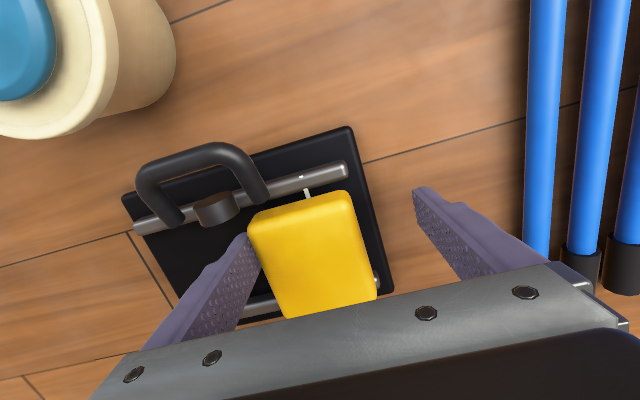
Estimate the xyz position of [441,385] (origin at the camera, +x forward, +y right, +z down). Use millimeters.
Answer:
(47, 20, 30)

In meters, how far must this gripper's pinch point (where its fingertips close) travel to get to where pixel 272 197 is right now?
0.05

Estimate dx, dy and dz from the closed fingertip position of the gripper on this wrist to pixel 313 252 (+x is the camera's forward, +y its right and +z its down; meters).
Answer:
(-0.012, -0.013, 0.014)

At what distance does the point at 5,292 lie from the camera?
267mm

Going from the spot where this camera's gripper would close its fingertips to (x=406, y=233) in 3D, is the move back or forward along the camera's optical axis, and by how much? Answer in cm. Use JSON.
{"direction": "forward", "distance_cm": 4.0}

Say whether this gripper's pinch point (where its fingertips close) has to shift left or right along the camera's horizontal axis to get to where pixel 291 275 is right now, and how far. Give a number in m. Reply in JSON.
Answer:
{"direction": "left", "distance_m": 0.026}

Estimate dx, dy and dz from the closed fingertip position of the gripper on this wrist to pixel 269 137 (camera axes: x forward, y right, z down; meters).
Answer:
(0.018, -0.044, -0.061)

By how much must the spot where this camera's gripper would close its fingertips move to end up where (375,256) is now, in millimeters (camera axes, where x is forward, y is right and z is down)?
(38, 34, 26)

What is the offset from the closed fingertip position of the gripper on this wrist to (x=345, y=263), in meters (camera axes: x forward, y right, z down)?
(-0.010, 0.006, 0.020)

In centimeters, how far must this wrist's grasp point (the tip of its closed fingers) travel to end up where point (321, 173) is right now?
3.5

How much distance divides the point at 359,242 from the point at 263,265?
60 mm

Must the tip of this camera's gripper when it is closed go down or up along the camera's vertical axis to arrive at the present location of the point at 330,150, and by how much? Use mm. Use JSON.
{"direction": "up", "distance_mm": 51}

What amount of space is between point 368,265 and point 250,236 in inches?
2.90

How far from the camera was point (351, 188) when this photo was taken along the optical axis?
20.3 cm

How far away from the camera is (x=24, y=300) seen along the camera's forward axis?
0.885ft

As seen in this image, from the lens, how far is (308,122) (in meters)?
0.20

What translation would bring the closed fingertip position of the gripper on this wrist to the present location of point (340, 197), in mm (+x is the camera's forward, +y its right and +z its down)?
(-17, 3, -19)

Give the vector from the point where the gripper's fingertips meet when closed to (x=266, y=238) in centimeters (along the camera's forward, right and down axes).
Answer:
(-1.4, -4.0, 0.5)

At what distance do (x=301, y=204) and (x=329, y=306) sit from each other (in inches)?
2.71

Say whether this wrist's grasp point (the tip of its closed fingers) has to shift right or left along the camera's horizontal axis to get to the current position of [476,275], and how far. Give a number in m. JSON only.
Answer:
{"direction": "right", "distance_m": 0.046}
